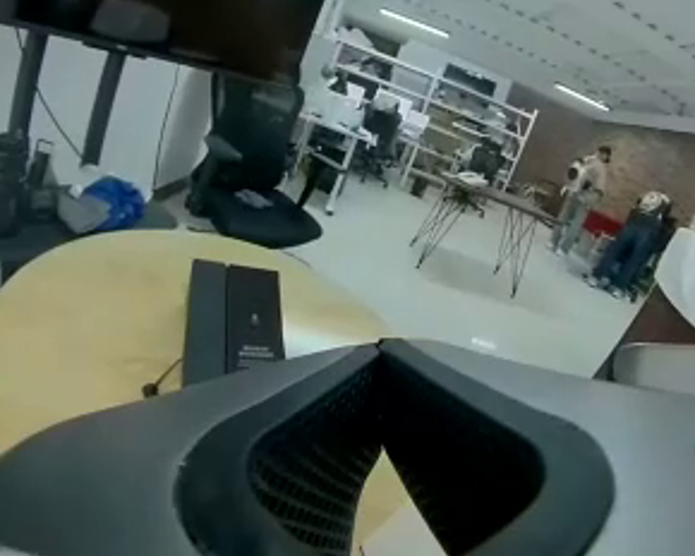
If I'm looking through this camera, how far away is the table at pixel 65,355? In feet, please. The estimated depth of the table at pixel 65,355 from the camera is 1.2 feet.
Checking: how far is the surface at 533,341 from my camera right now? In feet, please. The surface at 533,341 appears at a camera distance of 7.5 feet.
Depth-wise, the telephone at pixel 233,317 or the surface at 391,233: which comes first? For the telephone at pixel 233,317 versus the surface at 391,233, closer to the camera is the telephone at pixel 233,317.
